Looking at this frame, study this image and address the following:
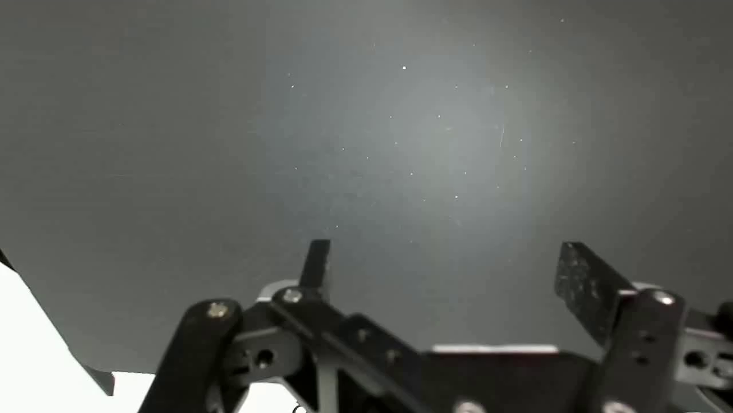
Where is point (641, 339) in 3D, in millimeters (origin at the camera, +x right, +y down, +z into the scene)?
(59, 28, 91)

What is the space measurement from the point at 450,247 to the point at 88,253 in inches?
21.30

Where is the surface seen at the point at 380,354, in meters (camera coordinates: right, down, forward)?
(0.002, 0.030, 0.085)

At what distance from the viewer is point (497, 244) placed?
492mm

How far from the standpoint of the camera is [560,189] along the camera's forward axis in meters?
0.444

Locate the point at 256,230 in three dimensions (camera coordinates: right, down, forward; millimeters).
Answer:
(-148, 29, 556)

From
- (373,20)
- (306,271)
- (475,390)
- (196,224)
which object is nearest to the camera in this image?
(475,390)

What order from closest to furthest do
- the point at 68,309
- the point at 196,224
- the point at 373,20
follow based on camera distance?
the point at 373,20
the point at 196,224
the point at 68,309

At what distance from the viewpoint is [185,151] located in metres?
0.516

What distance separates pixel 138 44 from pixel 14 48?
0.164 meters

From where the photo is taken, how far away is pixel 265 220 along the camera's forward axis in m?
0.546

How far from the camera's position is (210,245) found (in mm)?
585

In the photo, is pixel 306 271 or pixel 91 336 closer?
pixel 306 271

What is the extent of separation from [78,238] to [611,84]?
71.4 cm

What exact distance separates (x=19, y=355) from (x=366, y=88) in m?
0.841

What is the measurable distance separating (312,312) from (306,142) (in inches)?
15.35

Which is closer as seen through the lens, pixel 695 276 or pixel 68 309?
pixel 695 276

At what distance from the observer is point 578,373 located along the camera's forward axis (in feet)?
0.291

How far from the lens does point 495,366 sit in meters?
0.091

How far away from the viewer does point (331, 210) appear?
1.701 ft

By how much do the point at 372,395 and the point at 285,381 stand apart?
4.2 cm

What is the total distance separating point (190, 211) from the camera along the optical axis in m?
0.562

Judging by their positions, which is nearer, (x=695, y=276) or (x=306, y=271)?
(x=306, y=271)
